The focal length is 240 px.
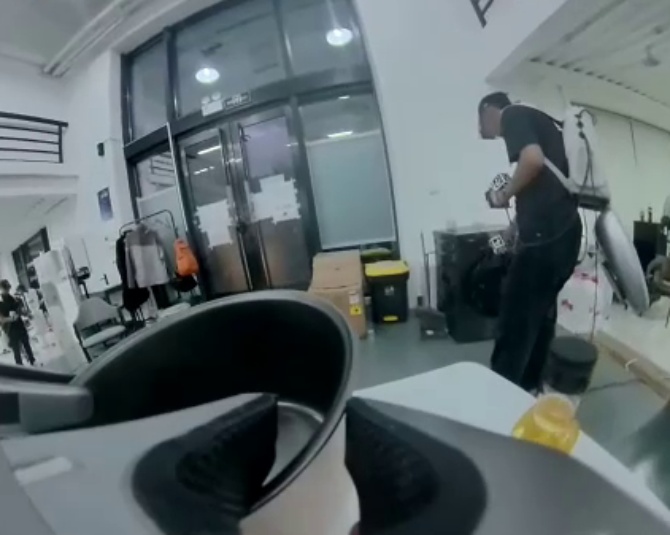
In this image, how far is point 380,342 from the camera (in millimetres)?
1967

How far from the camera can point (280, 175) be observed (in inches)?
103.72

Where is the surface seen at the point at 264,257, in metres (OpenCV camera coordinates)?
(-0.866, -0.122, 2.858)

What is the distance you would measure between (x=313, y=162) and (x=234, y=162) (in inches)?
37.92

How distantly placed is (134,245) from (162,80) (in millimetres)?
2403

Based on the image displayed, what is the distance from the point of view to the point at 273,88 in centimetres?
234.1

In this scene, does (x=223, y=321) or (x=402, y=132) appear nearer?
(x=223, y=321)

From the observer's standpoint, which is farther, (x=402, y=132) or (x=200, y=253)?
(x=200, y=253)

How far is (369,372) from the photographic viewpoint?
1597 mm

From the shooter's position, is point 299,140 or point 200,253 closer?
point 299,140

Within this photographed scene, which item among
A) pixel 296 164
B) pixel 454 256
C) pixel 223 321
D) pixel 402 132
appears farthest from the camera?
pixel 296 164

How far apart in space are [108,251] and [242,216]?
84.77 inches

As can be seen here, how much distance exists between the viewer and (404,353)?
1.772 metres

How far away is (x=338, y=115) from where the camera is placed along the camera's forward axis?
246.6cm

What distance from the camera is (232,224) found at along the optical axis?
109.50 inches

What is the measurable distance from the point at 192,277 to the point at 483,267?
120.28 inches

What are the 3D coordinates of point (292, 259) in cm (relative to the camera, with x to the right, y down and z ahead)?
(-50.4, -9.7, 284.3)

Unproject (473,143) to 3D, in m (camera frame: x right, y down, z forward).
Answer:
(1.420, -1.256, 2.150)

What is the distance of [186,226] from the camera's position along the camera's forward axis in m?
2.732

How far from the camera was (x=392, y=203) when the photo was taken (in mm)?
2646

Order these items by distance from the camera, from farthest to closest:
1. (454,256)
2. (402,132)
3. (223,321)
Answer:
(402,132) → (454,256) → (223,321)

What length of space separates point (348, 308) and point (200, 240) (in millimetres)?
2191

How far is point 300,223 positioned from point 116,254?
7.734 feet
